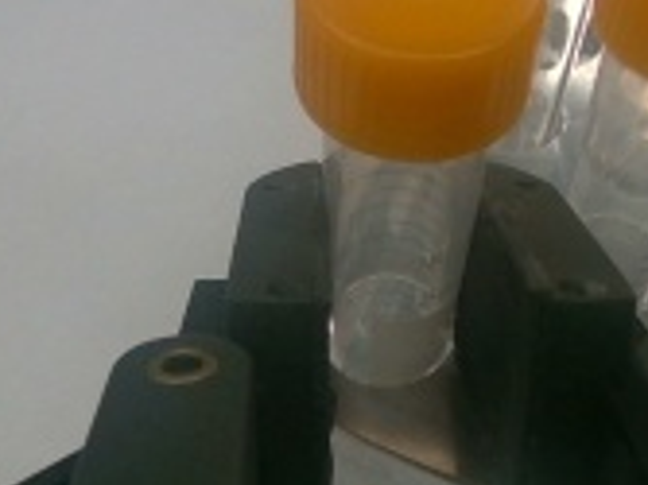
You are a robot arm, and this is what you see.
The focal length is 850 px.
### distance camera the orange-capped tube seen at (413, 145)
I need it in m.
0.066 meters

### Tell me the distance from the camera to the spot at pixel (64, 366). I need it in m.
0.199 meters

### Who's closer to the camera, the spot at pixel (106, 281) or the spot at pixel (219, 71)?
The spot at pixel (106, 281)

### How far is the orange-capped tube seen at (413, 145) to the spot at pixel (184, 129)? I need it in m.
0.190 meters

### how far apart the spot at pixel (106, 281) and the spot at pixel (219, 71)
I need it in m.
0.084 meters

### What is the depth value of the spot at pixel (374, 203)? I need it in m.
0.078 meters

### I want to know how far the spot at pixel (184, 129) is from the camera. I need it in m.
0.249 meters

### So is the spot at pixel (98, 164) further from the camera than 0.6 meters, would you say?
No

